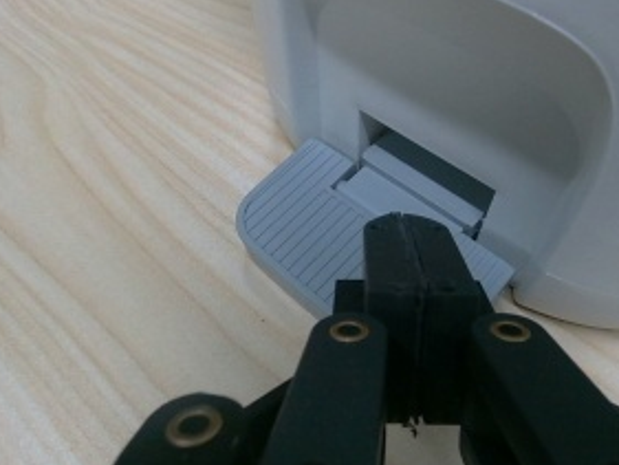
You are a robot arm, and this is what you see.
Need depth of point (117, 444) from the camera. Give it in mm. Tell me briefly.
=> Measured from the camera, point (117, 444) is 108 mm away.
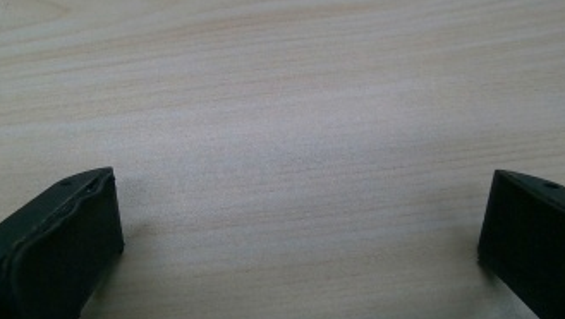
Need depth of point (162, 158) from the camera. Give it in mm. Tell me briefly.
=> Measured from the camera, point (162, 158) is 112 mm away.
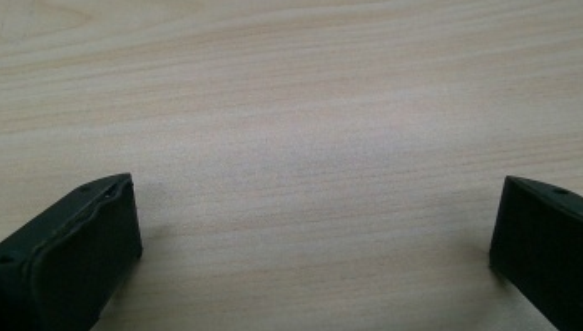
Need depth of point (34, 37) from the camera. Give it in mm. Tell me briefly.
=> Measured from the camera, point (34, 37) is 135 mm away.
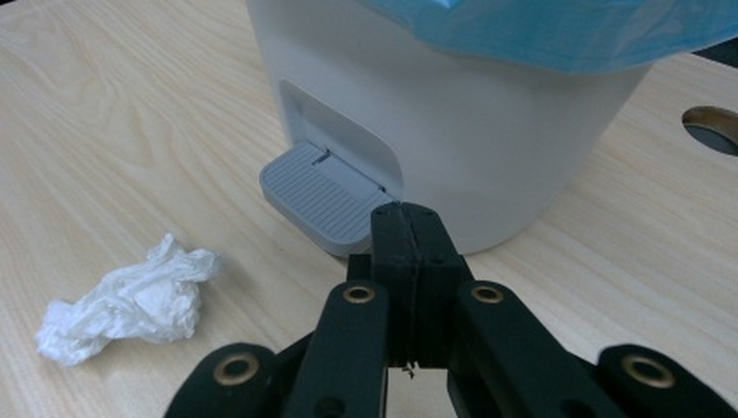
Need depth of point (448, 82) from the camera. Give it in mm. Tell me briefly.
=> Measured from the camera, point (448, 82) is 109 mm away.
